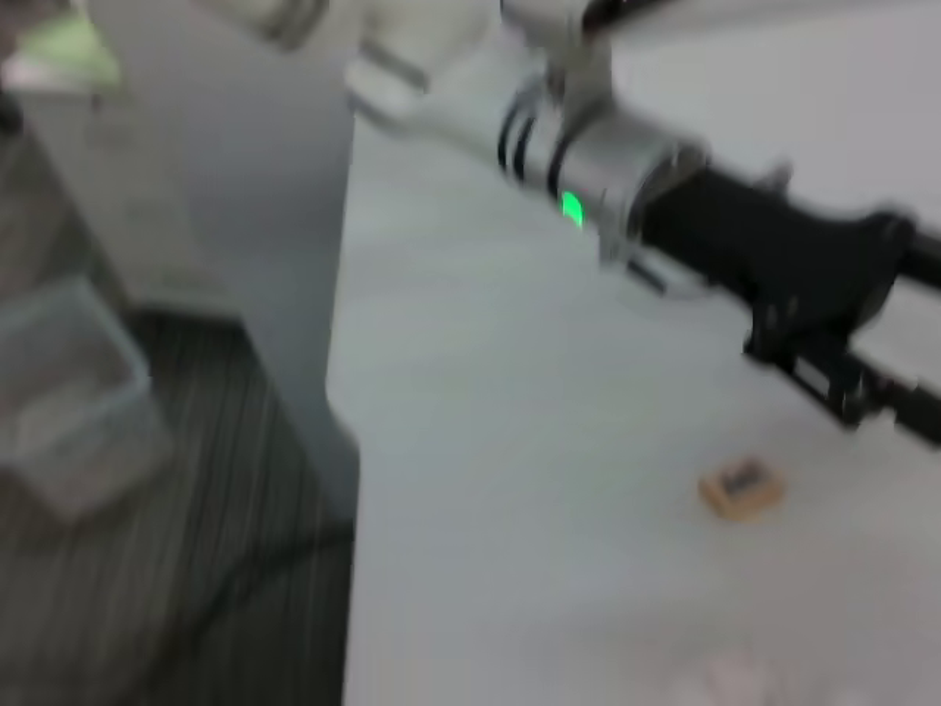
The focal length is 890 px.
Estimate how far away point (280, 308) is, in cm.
102.3
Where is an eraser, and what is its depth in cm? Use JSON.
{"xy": [740, 490], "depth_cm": 41.1}
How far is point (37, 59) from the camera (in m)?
1.451
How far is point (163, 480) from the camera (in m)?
1.590
